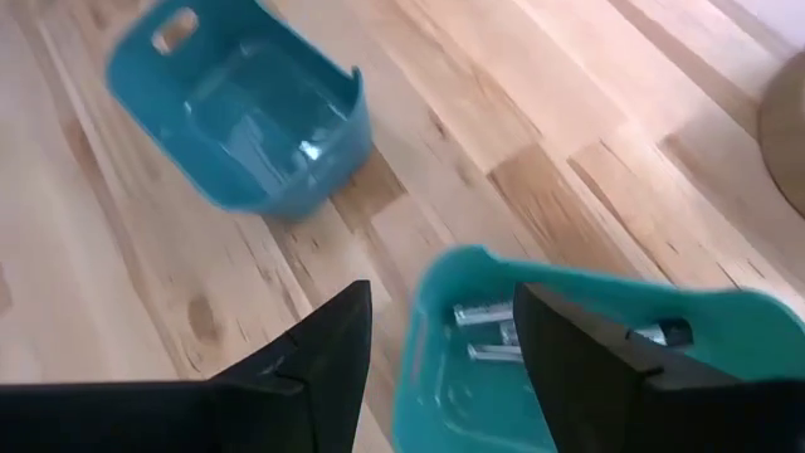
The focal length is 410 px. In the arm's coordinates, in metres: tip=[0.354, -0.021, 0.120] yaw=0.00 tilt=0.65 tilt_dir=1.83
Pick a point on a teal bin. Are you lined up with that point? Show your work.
Teal bin: pixel (466, 402)
Spot straight below the gripper: (473, 317)
Offset right in the picture ≈ -0.005 m
Offset up in the picture ≈ -0.044 m
Picture right, in the arm's axes = (cos(yaw), sin(yaw)) = (cos(0.00), sin(0.00)) = (1.000, 0.000)
Picture up, in the arm's axes = (-sin(yaw), cos(yaw)) = (0.000, 1.000)
Move = offset right × picture right + offset up × picture up = -0.005 × (1.000, 0.000) + (-0.044) × (0.000, 1.000) = (-0.005, -0.044) m
New position = tip + move = (0.354, -0.021) + (-0.005, -0.044) = (0.349, -0.065) m
Distance to move = √((-0.005)² + (-0.044)²) = 0.044 m
Lined up (within 0.02 m)? 0.044 ≥ 0.02, so no
